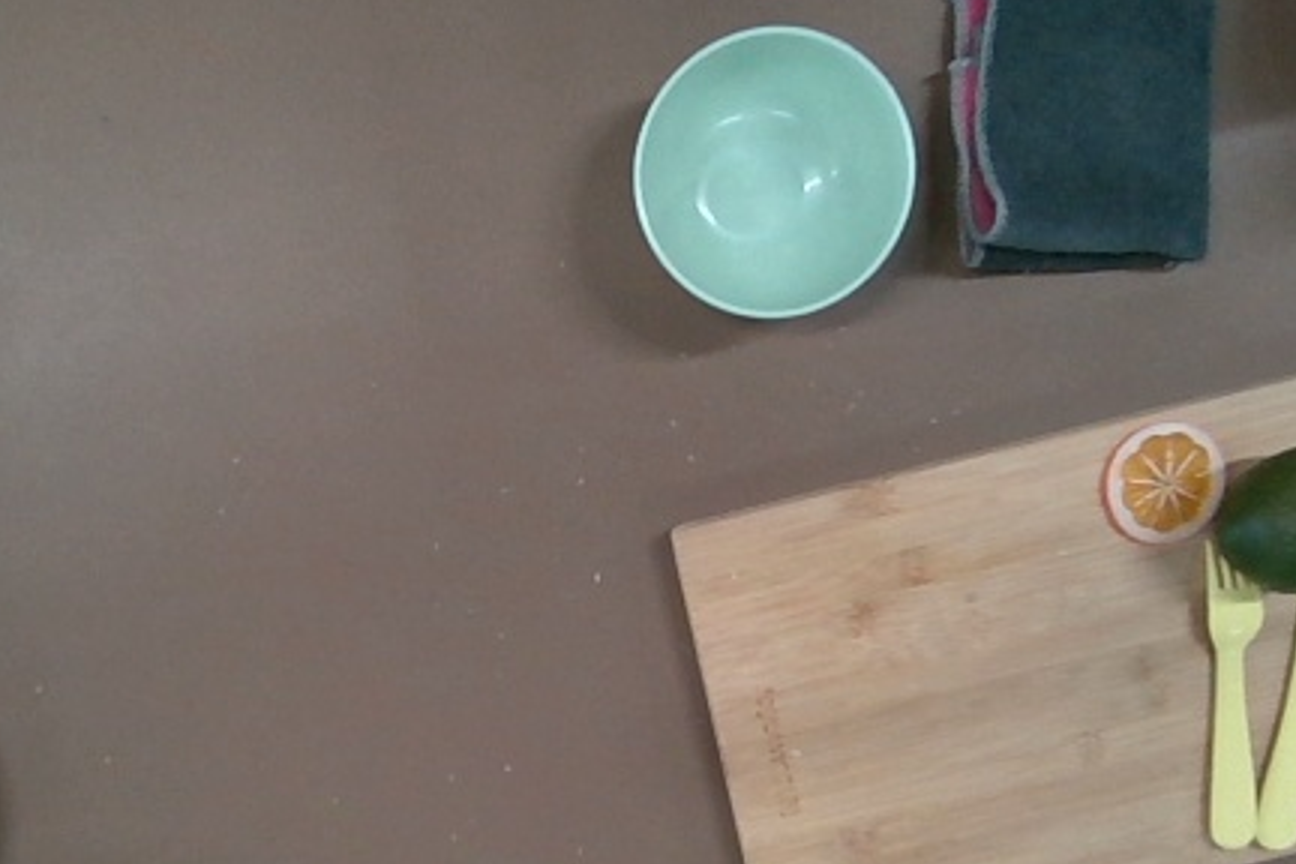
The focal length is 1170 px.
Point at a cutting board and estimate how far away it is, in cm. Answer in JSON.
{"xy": [958, 676], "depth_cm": 57.0}
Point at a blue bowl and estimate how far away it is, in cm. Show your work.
Position in the image: (772, 148)
Edge pixels: (774, 28), (774, 316)
Apparent size = 316 - 28 = 288 px
Actual size ~ 12.0 cm
Distance = focal length * actual size / apparent size = 1170 * 12.0 / 288 = 48.8 cm
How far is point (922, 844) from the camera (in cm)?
58.5
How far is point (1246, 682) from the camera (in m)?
0.57
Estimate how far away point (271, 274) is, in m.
0.56
